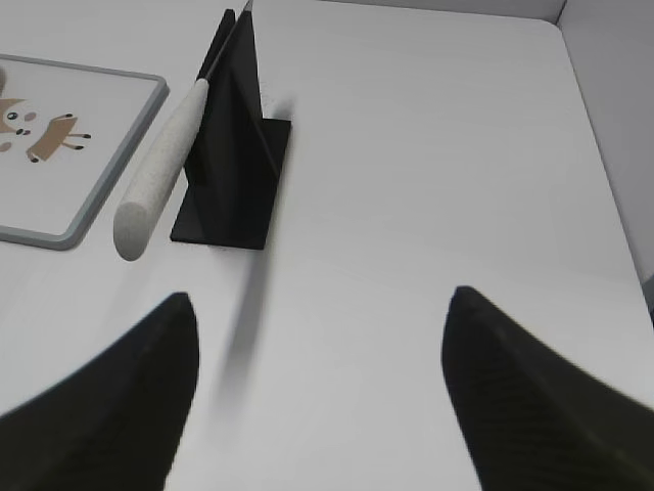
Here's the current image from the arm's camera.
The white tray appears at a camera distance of 488 millimetres.
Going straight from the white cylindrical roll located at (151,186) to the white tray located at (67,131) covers 287 millimetres.
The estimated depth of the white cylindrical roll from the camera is 260 millimetres.
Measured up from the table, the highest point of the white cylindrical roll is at 152 millimetres.
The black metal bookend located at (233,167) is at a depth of 407 millimetres.
